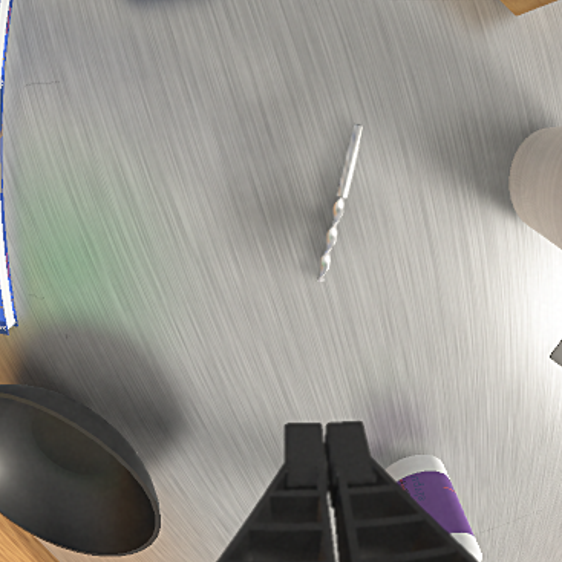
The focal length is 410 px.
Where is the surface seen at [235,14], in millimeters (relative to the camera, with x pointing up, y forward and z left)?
(111, 146, 19)

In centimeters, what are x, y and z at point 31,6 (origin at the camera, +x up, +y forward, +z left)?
(12.8, 13.9, 12.0)

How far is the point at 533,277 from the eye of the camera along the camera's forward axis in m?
0.192

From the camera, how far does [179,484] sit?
0.791ft

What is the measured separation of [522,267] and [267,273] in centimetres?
13.3

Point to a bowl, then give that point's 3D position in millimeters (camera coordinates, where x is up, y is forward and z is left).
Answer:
(54,469), at (-134, 235, 155)

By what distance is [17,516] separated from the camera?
209 millimetres

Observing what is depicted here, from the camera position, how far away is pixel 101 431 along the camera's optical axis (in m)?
0.178

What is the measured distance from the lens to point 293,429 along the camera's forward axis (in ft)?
0.303

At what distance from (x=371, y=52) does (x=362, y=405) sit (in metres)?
0.177

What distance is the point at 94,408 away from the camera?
0.218 metres

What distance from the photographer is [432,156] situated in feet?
0.556

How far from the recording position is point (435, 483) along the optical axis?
0.210m
